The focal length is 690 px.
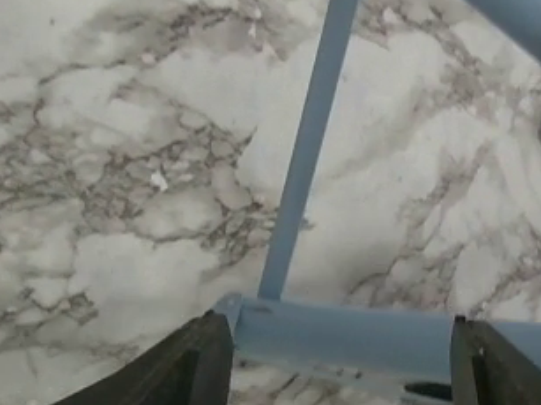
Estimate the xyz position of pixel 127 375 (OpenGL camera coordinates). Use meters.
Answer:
(-0.022, -0.027, -0.109)

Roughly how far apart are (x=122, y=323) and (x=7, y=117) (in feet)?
0.275

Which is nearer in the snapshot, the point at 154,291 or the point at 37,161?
the point at 37,161

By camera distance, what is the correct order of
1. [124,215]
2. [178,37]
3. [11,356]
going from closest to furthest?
[11,356], [124,215], [178,37]

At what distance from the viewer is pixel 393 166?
0.398 m

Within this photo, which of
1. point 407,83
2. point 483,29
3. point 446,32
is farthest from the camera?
point 483,29

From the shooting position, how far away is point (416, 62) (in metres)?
0.417

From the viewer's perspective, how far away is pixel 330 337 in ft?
0.678

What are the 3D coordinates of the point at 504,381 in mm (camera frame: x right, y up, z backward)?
(35, -27, -99)

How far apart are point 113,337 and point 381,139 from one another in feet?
0.633

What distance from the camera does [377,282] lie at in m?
0.383

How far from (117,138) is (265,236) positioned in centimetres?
8.5

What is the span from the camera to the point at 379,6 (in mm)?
392

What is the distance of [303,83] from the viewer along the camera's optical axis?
1.131 feet

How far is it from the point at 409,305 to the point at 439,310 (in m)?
0.035

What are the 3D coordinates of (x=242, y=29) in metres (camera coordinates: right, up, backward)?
(-0.012, 0.077, -0.318)

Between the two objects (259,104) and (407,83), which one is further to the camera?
(407,83)

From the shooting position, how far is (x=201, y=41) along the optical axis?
30.1 cm

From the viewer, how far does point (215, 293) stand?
0.989ft

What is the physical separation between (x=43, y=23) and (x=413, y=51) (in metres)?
0.231

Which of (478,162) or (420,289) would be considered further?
(478,162)

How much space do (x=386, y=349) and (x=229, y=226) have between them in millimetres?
127

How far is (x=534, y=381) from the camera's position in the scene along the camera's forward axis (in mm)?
98
